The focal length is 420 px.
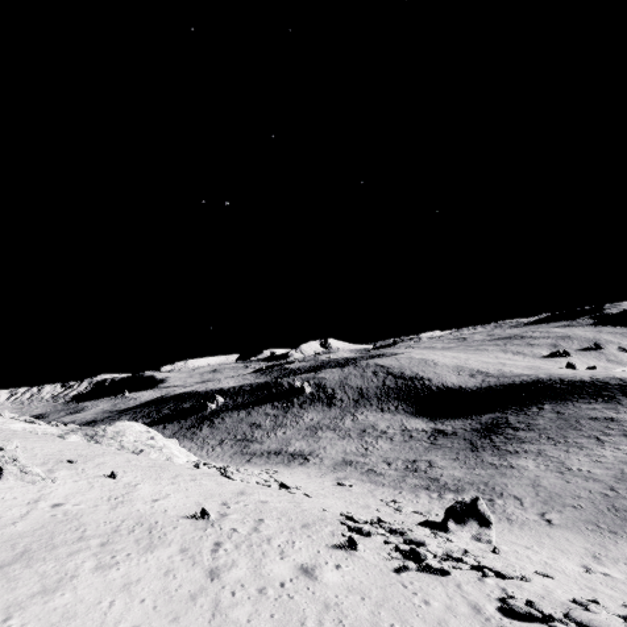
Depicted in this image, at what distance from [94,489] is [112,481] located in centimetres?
199

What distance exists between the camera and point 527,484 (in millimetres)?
36458

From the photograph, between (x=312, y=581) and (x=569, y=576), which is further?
(x=569, y=576)

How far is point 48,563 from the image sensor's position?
1403 cm

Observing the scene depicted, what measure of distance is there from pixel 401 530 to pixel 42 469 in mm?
19327

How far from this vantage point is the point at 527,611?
1313cm

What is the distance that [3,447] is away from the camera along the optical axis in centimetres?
2629

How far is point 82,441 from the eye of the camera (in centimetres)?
3362

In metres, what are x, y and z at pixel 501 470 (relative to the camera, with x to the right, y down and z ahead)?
(19.19, 16.09, 41.96)

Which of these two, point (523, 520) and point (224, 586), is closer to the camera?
point (224, 586)

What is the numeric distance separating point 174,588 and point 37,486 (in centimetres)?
1171

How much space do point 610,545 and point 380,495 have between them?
697 inches

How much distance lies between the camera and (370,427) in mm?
78121

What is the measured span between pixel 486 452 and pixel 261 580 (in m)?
43.7

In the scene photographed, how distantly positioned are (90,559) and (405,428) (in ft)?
216

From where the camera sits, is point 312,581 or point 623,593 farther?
point 623,593

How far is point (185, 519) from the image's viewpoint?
1921cm

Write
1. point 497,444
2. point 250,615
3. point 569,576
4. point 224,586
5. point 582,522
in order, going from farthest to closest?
point 497,444, point 582,522, point 569,576, point 224,586, point 250,615

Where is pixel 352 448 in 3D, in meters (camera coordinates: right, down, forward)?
(6.37, 21.19, 65.91)

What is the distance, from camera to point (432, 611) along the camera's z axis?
13.1m

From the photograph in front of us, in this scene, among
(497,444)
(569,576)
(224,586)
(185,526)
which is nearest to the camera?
(224,586)

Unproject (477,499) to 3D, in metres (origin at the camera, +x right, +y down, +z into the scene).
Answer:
(10.96, 12.41, 27.54)

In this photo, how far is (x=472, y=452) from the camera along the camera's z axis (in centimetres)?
5210
